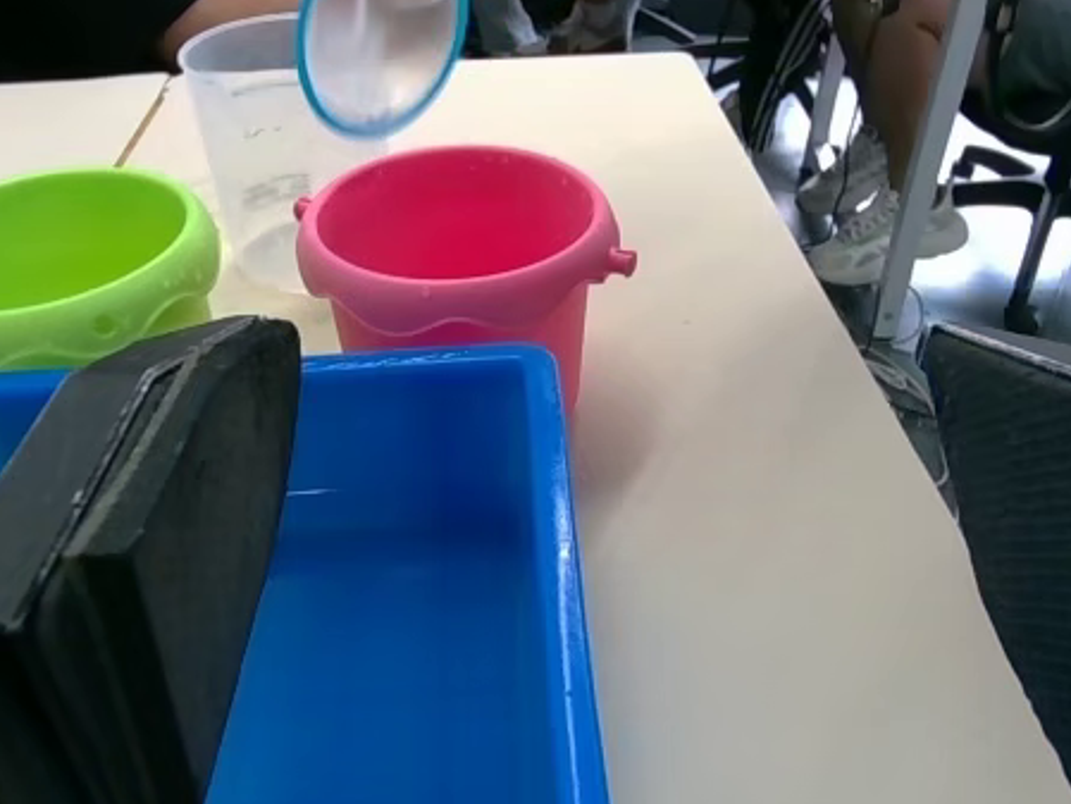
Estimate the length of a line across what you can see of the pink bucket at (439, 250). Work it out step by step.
Real size ≈ 10.7 cm
Opposite edges: (299, 215), (586, 288)
Apparent size = √((586 − 299)² + (288 − 215)²) = 296 px
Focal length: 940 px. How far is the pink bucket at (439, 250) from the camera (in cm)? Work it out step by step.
Distance from the camera = focal length × real size ÷ apparent size = 940 × 10.7 ÷ 296 = 34.0 cm
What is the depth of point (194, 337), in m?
0.080
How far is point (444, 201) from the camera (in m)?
0.367
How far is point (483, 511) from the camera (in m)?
0.306
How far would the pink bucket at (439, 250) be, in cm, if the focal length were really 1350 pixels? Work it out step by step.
Distance from the camera = focal length × real size ÷ apparent size = 1350 × 10.7 ÷ 296 = 48.8 cm
